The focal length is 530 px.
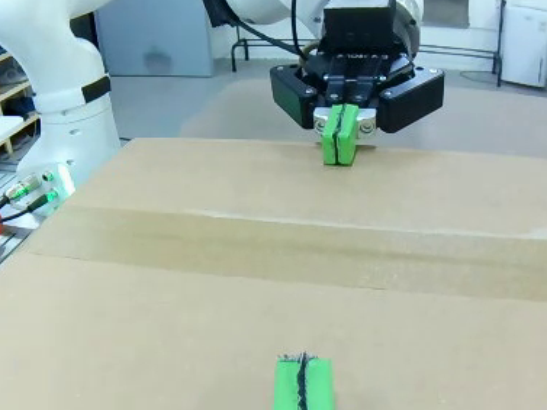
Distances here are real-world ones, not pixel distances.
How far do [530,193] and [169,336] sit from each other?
8.26 inches

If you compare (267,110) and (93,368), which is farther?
(267,110)

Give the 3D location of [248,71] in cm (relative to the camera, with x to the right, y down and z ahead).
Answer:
(-19.2, -104.4, 402.5)

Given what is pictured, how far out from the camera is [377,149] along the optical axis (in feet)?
1.088

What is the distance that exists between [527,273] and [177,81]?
12.810 ft

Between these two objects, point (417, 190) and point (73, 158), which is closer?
point (417, 190)

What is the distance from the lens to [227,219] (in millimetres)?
262

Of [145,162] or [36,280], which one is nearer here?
[36,280]

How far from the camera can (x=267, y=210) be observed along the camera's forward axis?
27.0 centimetres

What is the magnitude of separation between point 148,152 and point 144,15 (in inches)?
152.13

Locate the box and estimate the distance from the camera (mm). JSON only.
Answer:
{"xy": [362, 303], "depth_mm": 196}

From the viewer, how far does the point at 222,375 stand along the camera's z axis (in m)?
0.168

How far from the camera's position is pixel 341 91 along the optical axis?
13.34 inches

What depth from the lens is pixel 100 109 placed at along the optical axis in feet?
2.395

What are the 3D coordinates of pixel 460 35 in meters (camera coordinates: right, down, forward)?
(1.416, -1.310, 3.708)

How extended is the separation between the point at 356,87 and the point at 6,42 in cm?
49.1

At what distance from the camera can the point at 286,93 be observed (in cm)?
36.1

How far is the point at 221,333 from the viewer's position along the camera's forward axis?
186mm
